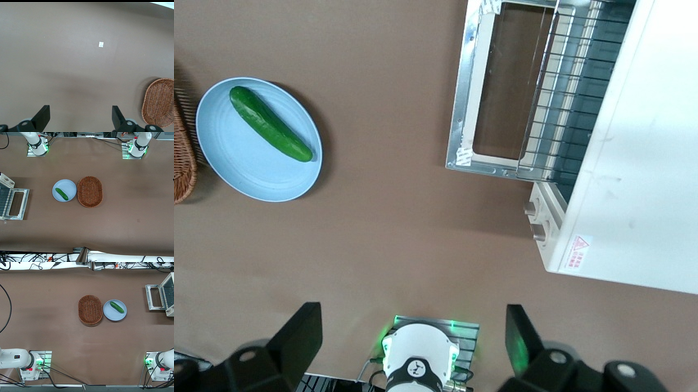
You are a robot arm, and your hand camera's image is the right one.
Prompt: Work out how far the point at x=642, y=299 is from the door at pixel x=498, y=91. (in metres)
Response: 0.539 metres

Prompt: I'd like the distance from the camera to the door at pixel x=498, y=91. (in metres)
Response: 0.517 metres

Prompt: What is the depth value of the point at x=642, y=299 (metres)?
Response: 0.667 metres

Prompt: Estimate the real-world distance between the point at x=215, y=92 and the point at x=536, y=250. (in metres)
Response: 0.649 metres

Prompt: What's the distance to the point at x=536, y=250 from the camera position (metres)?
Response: 0.638 metres

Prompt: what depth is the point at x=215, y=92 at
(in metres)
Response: 0.526 metres

